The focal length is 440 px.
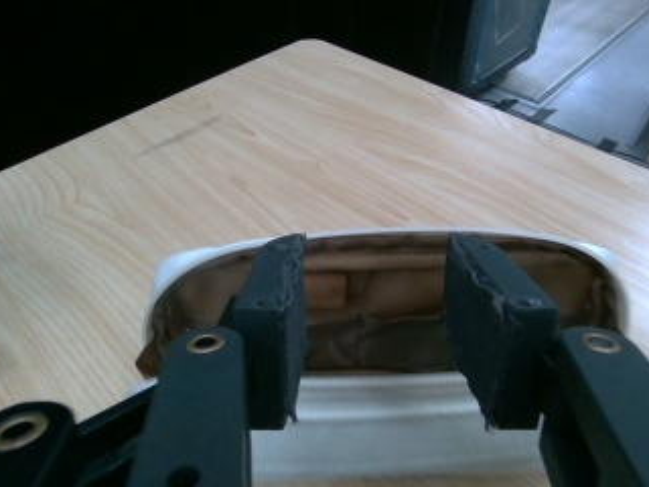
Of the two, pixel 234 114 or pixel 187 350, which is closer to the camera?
pixel 187 350

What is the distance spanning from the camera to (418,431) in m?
0.127

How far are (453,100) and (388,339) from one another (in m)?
0.336

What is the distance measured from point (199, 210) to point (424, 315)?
0.729 ft

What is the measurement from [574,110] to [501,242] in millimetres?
1678

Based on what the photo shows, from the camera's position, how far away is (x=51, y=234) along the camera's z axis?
340mm

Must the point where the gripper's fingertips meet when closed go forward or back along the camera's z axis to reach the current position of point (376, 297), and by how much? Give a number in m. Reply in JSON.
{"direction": "forward", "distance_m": 0.077}

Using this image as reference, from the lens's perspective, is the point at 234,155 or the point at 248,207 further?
the point at 234,155

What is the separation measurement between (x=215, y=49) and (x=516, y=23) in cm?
105.4

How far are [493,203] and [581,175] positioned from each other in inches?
3.51

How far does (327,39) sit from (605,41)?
53.28 inches

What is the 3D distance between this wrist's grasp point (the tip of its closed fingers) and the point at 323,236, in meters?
0.069

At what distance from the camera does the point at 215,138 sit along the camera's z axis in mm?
417

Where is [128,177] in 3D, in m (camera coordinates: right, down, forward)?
(-0.168, -0.057, 0.383)

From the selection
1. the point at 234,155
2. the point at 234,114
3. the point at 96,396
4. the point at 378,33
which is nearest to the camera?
the point at 96,396

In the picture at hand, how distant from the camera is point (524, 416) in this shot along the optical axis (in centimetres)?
7.6

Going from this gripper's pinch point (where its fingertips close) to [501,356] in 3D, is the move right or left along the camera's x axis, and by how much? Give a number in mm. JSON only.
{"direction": "right", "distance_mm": 17}

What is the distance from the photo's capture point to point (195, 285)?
197 mm

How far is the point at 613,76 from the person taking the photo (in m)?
1.711

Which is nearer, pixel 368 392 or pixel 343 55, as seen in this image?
pixel 368 392

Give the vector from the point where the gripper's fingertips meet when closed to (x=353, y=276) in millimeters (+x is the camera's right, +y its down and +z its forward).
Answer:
(0, 8, 75)

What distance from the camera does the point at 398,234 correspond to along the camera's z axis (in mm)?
179

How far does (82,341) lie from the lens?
275 mm

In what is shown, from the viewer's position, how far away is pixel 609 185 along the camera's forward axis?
0.352m

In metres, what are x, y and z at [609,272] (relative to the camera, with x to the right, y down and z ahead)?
(0.119, 0.012, 0.179)

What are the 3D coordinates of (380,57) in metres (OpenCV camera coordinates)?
(0.179, -0.594, 1.402)

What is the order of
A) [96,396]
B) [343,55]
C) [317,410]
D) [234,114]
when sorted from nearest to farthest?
[317,410] < [96,396] < [234,114] < [343,55]
